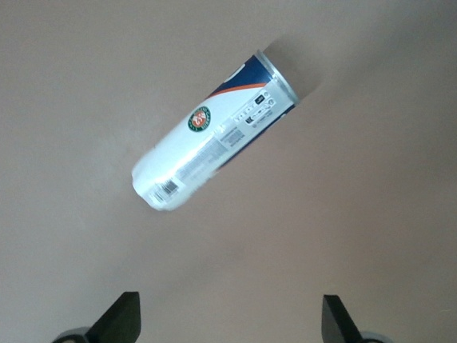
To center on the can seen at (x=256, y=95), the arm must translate right.
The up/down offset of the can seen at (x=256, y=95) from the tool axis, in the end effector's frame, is 15.1 centimetres up.
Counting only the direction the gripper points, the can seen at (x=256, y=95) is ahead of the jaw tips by 16.8 centimetres.
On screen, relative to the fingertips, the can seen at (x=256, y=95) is higher.
